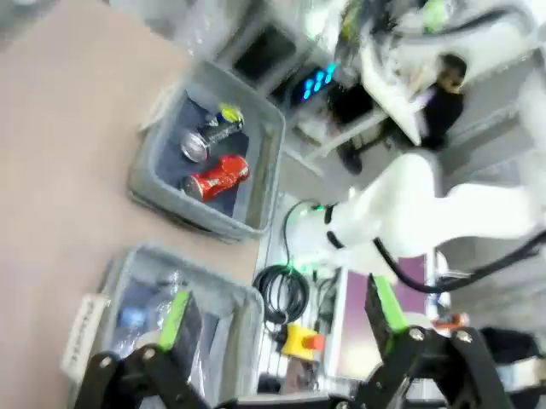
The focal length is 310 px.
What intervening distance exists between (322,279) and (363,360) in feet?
0.887

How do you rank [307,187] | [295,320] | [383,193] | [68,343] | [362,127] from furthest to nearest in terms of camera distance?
1. [307,187]
2. [362,127]
3. [295,320]
4. [383,193]
5. [68,343]

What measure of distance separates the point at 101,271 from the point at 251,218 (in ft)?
0.893

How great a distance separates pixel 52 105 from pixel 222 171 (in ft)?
1.029

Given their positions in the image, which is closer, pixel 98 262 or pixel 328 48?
pixel 98 262

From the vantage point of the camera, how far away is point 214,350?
44.2cm

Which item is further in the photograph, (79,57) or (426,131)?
(426,131)

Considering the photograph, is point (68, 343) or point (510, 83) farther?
point (510, 83)

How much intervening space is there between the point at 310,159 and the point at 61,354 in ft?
7.118

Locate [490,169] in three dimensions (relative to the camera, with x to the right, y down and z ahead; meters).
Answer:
(2.210, -0.405, 2.591)

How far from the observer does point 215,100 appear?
0.589 m

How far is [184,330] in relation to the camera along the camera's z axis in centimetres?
11.4

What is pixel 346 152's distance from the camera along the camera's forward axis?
2769 mm

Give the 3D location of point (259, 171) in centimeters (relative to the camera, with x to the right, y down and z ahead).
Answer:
(-2.7, -7.4, 60.0)

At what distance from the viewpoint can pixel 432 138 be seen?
210.5 cm

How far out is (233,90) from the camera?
1.895 ft

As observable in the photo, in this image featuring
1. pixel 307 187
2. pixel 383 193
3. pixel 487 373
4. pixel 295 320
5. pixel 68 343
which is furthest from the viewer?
pixel 307 187

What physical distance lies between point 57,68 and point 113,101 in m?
0.128

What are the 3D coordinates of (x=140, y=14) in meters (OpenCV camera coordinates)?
(-0.803, -1.173, 1.473)

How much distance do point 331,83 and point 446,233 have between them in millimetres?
1435

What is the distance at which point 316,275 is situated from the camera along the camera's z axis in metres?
0.822

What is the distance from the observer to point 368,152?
3.083 meters

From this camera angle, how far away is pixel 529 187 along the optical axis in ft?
1.470
